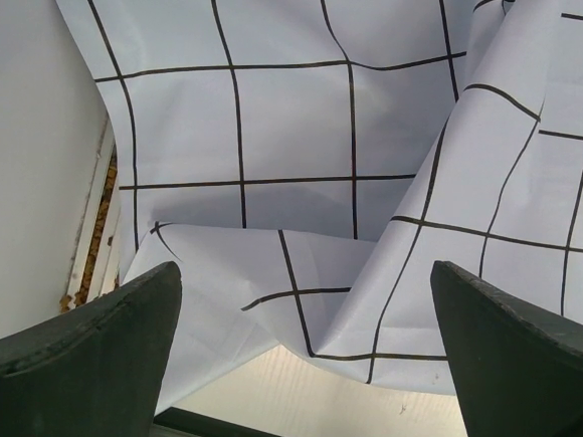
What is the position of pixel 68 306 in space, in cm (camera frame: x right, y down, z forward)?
(-19.7, 7.9, 39.0)

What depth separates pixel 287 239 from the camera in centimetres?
28.3

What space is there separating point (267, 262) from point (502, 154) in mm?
158

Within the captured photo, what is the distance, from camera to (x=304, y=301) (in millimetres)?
258

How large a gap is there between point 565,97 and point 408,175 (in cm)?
12.7

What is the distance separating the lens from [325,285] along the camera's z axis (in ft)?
0.868

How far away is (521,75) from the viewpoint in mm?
246

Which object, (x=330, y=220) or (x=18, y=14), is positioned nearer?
(x=18, y=14)

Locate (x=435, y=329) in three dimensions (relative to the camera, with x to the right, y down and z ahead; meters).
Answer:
(0.089, 0.068, 0.262)

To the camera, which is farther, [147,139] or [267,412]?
[267,412]

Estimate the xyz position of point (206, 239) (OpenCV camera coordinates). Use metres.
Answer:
(-0.057, 0.014, 0.293)

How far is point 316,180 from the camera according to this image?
1.037 feet

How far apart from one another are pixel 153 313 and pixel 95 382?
32 millimetres

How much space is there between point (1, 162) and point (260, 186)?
0.533 ft

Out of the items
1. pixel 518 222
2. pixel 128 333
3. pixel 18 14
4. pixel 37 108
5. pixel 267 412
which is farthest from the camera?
pixel 267 412

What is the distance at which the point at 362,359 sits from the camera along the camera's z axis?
242mm

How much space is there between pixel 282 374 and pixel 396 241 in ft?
0.545

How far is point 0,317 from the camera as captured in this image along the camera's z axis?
0.310 meters

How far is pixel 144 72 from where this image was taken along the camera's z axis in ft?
1.015

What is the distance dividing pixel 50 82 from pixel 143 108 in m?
0.059

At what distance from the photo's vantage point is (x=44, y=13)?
10.64 inches

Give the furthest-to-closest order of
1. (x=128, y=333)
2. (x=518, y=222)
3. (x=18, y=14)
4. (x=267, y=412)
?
(x=267, y=412) > (x=518, y=222) > (x=18, y=14) > (x=128, y=333)

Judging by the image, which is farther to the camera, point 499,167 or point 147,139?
point 147,139
